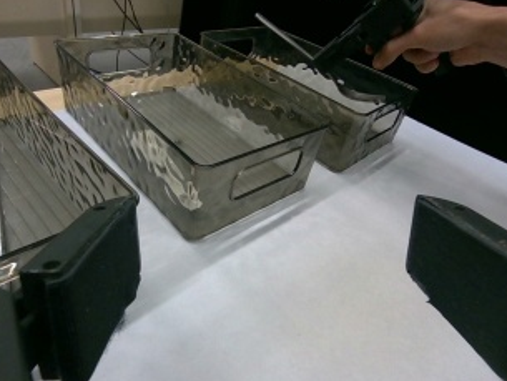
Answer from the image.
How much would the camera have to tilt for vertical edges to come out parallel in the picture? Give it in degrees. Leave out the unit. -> 37
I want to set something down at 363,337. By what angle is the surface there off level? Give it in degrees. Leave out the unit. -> 0
